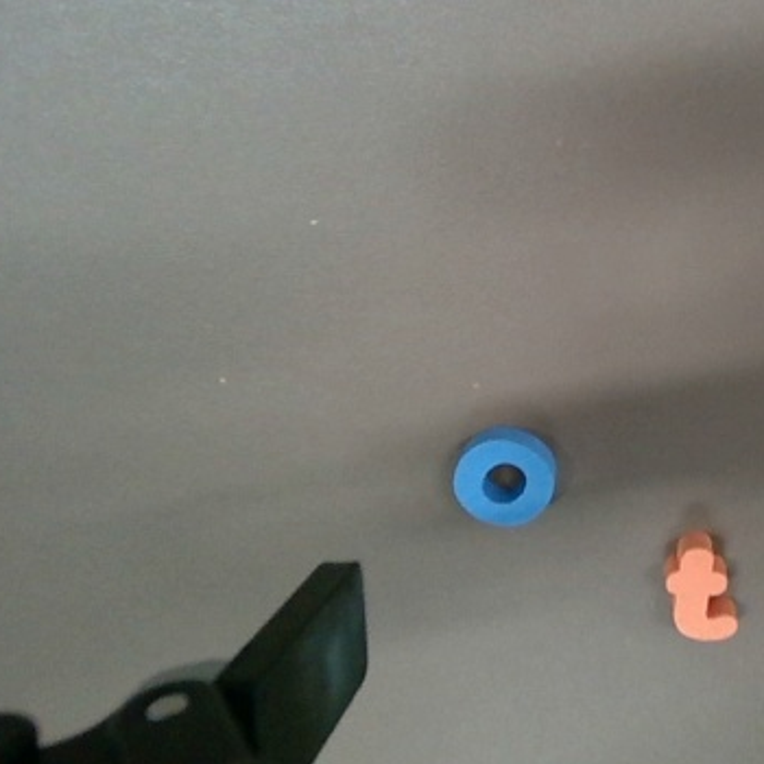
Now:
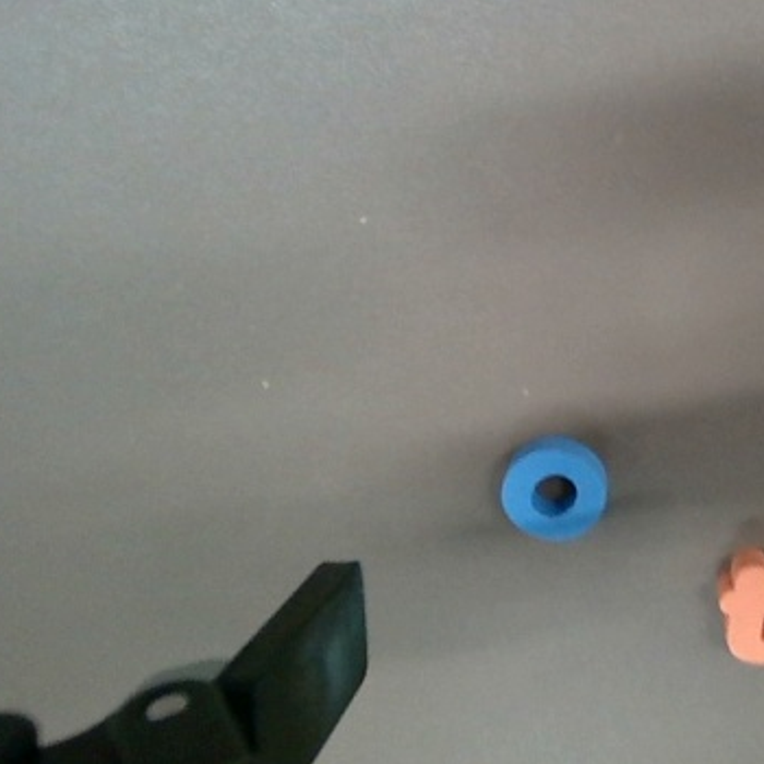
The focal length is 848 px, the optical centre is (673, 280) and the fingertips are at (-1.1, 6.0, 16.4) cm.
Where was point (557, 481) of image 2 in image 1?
[507, 469]
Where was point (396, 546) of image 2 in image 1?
[351, 535]
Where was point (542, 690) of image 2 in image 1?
[498, 670]
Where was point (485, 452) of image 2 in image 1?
[440, 442]
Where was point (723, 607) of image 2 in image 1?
[670, 588]
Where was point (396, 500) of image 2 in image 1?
[352, 491]
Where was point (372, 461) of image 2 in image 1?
[327, 453]
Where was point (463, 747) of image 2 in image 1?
[424, 726]
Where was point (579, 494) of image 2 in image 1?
[528, 482]
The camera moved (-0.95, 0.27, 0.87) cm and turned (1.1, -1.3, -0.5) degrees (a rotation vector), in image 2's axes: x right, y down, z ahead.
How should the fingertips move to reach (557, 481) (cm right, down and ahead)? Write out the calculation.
Match in image 1: (507, 469)
Lens distortion: small
With the camera's turn undone = (507, 469) rotated by (-1.1, 1.3, 0.5) degrees = (524, 484)
Disparity in x = 524 − 557 = -33 px
Pixels from centre = 524 − 673 = -149 px
Depth = (focal length × move right − pixels from centre × move ahead) ÷ disparity = (848 × (-0.95) − (-149) × 0.87) ÷ (-33) = (-805.6 − (-129.63)) ÷ (-33) = -675.97 ÷ (-33) = 20.5 cm
Right of the camera = (x − centre x) × depth ÷ focal length = (557 − 673) × 20.5 ÷ 848 = -2.8 cm
Down from the camera = (y − centre y) × depth ÷ focal length = (481 − 280) × 20.5 ÷ 848 = 4.9 cm
Offset = (right, down, depth) − fingertips = (-2.8, 4.9, 20.5) − (-1.1, 6.0, 16.4) = (-1.7, -1.1, 4.1) cm
Between the fingers? no
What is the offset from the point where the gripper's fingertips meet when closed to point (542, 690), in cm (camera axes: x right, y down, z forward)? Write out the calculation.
Match in image 1: (498, 670)
Lens distortion: small
With the camera's turn undone = (498, 670) rotated by (-1.1, 1.3, 0.5) degrees = (513, 687)
Disparity in x = 513 − 542 = -29 px
Pixels from centre = 513 − 673 = -160 px
Depth = (focal length × move right − pixels from centre × move ahead) ÷ disparity = (848 × (-0.95) − (-160) × 0.87) ÷ (-29) = (-805.6 − (-139.2)) ÷ (-29) = -666.4 ÷ (-29) = 23.0 cm
Right of the camera = (x − centre x) × depth ÷ focal length = (542 − 673) × 23.0 ÷ 848 = -3.6 cm
Down from the camera = (y − centre y) × depth ÷ focal length = (690 − 280) × 23.0 ÷ 848 = 11.1 cm
Offset = (right, down, depth) − fingertips = (-3.6, 11.1, 23.0) − (-1.1, 6.0, 16.4) = (-2.5, 5.1, 6.6) cm
Between the fingers? no
